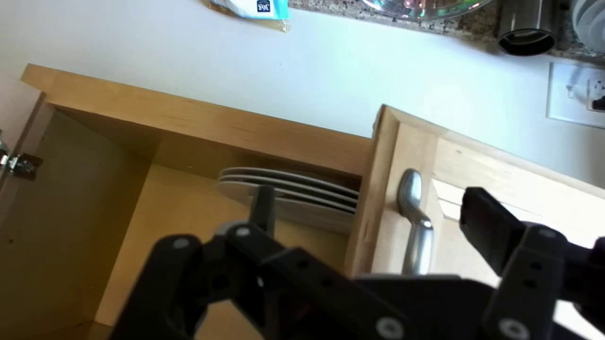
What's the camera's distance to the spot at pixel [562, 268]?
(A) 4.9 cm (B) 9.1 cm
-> B
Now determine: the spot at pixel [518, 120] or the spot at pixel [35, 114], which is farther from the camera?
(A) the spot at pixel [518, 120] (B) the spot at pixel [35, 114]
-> A
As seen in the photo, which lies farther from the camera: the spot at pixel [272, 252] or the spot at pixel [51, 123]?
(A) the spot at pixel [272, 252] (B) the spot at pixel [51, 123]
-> B
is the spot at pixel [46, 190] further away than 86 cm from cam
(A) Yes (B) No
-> B
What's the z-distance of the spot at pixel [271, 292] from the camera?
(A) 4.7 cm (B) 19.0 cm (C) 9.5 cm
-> C
